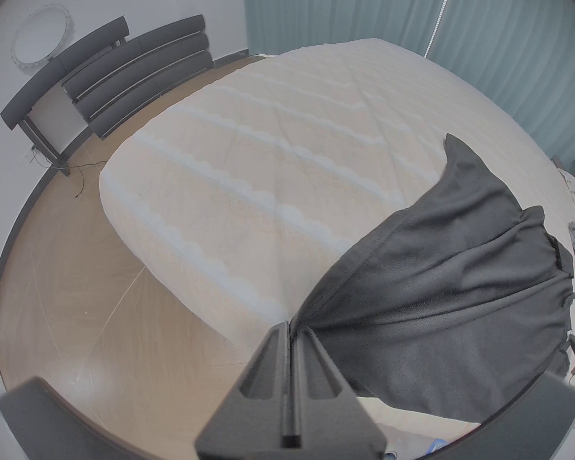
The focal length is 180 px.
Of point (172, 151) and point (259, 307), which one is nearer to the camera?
point (259, 307)

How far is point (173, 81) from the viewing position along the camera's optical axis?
43.69 inches

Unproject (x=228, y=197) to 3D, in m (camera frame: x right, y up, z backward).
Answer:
(-0.057, 0.031, -0.170)

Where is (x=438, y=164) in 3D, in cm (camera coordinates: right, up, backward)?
(20.8, 9.1, -20.0)

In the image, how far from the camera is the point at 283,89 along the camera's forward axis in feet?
0.864

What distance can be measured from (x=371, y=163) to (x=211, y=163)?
0.592ft

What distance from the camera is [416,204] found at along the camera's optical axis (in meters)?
0.172

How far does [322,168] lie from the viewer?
18.7cm

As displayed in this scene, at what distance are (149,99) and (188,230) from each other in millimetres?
1679

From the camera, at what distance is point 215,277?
5.68 inches

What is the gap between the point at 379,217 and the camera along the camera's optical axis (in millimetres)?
162

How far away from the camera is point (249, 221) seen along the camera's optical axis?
0.526 feet

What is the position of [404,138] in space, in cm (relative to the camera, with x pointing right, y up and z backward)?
(16.6, 13.1, -21.8)

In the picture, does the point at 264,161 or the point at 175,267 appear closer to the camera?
the point at 175,267

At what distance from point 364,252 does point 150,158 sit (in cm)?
26.9

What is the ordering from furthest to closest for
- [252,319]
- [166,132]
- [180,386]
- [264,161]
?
[180,386] > [166,132] > [264,161] > [252,319]

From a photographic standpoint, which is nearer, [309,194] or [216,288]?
[216,288]

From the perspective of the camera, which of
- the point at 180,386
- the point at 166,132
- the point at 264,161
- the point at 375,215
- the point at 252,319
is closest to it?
the point at 252,319

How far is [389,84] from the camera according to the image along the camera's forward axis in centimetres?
31.1

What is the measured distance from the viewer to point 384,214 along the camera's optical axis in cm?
16.2

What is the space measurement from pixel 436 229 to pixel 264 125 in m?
0.242

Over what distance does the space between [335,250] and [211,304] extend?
0.374 ft

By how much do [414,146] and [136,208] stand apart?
14.21 inches
